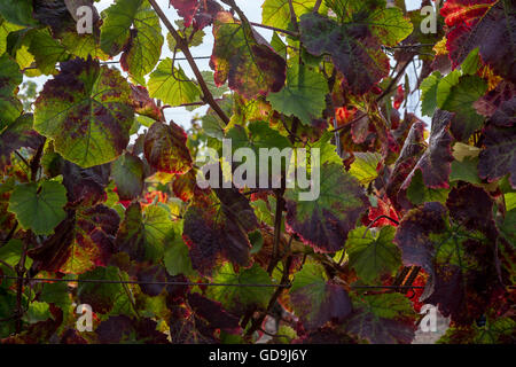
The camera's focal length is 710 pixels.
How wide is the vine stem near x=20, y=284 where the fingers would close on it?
The physical width of the vine stem near x=20, y=284 comes out to 0.8 centimetres.

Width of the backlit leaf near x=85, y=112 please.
The backlit leaf near x=85, y=112 measures 12.4 centimetres across.

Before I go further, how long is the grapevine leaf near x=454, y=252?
The maximum extent of the grapevine leaf near x=454, y=252 is roughly 15.5 centimetres.

